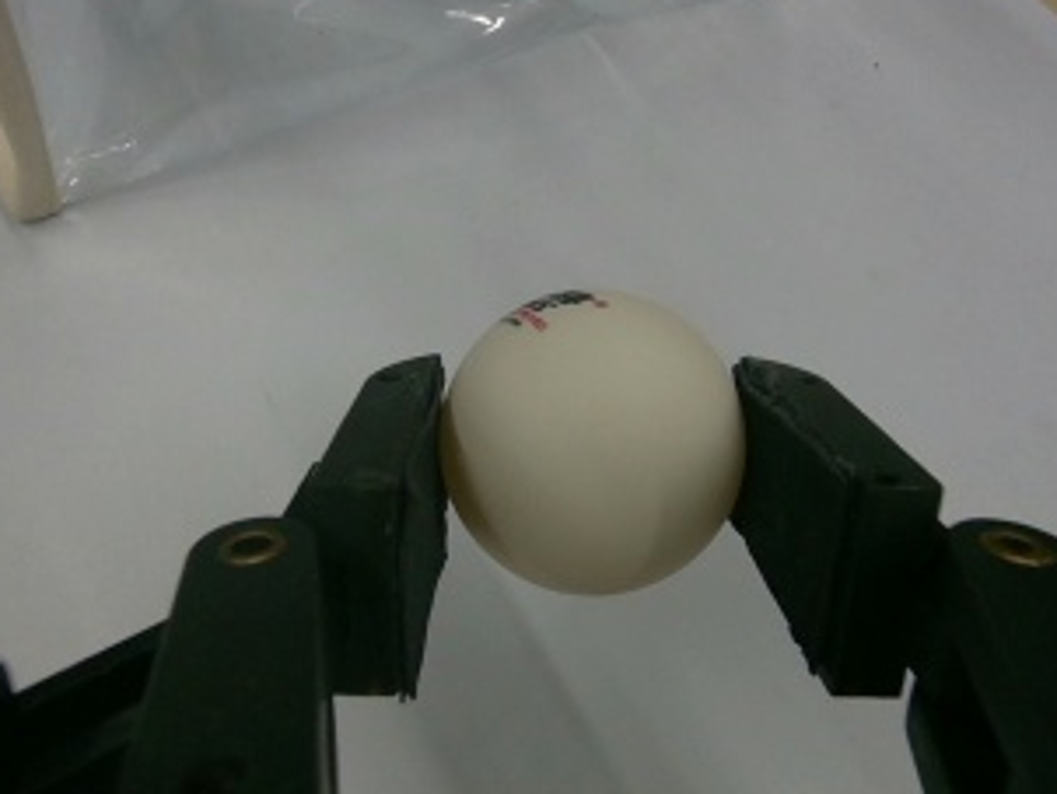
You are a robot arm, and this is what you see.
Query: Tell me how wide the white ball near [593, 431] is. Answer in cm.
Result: 3.2 cm
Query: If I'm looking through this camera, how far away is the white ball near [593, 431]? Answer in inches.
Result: 2.8 in
